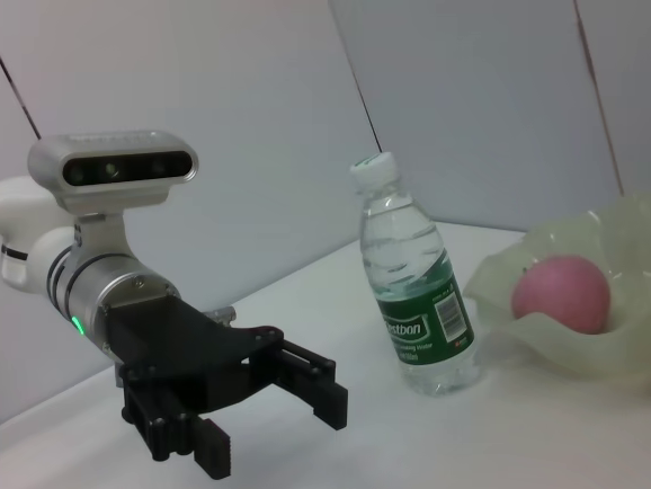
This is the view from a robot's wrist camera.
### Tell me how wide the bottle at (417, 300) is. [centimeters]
About 5.8 centimeters across.

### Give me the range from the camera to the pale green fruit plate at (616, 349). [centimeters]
41.4 centimeters or so.

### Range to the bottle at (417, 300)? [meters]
It's about 0.477 meters away.

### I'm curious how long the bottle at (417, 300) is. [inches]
7.1 inches or so.

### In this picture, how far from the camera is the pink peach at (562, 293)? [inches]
I'd say 18.9 inches.

